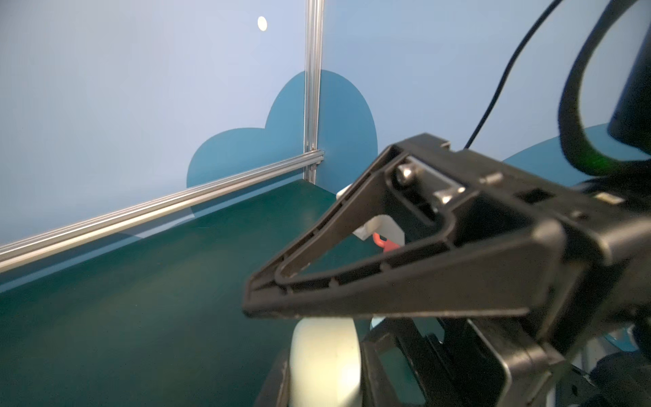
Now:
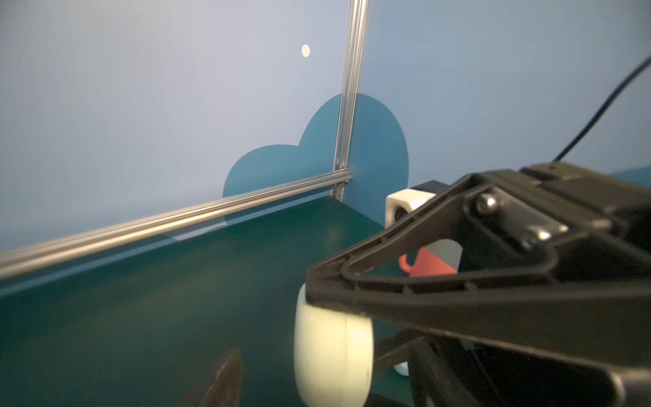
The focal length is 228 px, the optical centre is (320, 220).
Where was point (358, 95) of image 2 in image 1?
[322, 71]
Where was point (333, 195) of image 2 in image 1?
[305, 179]
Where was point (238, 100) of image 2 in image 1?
[192, 80]
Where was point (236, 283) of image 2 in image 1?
[209, 275]
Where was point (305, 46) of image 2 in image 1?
[261, 18]
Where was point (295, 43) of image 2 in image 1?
[249, 15]
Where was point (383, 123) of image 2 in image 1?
[349, 100]
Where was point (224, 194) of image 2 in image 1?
[188, 184]
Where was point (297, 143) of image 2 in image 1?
[263, 126]
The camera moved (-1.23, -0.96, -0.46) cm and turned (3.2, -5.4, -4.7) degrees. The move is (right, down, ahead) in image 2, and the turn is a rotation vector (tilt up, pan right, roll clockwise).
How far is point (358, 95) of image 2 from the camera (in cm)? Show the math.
Same point in image 1: (322, 71)
Lens distortion: small, but non-square pixels can throw off triangulation
Estimated depth ≈ 65.4 cm
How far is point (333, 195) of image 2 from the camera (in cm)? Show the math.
Same point in image 1: (305, 179)
Lens distortion: small
With the camera's turn undone = (305, 179) rotated by (-3.2, 5.4, 4.7) degrees = (329, 192)
Parallax in x = 329 − 333 = -4 px, too small to triangulate
Estimated depth ≈ 80.0 cm
